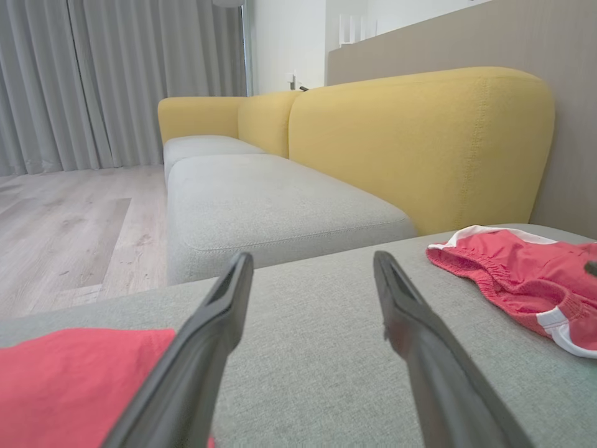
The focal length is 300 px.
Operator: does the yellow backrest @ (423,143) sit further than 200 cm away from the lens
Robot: no
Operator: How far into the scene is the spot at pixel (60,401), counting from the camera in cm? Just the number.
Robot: 18.1
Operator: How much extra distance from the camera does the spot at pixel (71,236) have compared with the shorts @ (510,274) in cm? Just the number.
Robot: 113.1
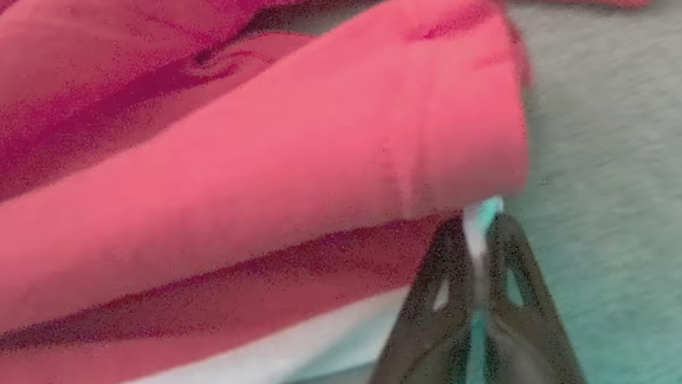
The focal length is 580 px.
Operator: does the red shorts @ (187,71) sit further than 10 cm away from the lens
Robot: yes
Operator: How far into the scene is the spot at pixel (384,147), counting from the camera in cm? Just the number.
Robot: 8.7
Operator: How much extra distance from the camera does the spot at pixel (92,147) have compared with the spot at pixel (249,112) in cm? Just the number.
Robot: 2.9
